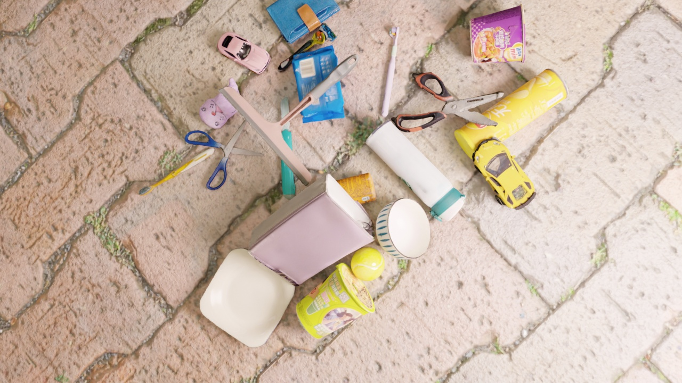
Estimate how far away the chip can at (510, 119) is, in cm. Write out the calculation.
Edge pixels: (461, 147), (561, 80)
Actual span across the line of sight ≈ 23.3 cm
Span in the image = √((561 - 461)² + (147 - 80)²) = 120 px
Focal length ≈ 490 px
Depth = focal length · actual span / span in the image = 490 · 23.3 / 120 = 95.1 cm
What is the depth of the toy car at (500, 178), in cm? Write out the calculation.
Edge pixels: (479, 143), (525, 206)
Actual span across the line of sight ≈ 14.5 cm
Span in the image = √((525 - 479)² + (206 - 143)²) = 78 px
Depth = focal length · actual span / span in the image = 490 · 14.5 / 78 = 91.1 cm
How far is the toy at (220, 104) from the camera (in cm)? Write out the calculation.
Edge pixels: (202, 120), (238, 87)
Actual span across the line of sight ≈ 10.4 cm
Span in the image = √((238 - 202)² + (120 - 87)²) = 49 px
Depth = focal length · actual span / span in the image = 490 · 10.4 / 49 = 104.0 cm
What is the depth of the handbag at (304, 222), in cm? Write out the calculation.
Edge pixels: (263, 264), (356, 201)
Actual span across the line of sight ≈ 21.3 cm
Span in the image = √((356 - 263)² + (264 - 201)²) = 112 px
Depth = focal length · actual span / span in the image = 490 · 21.3 / 112 = 93.2 cm
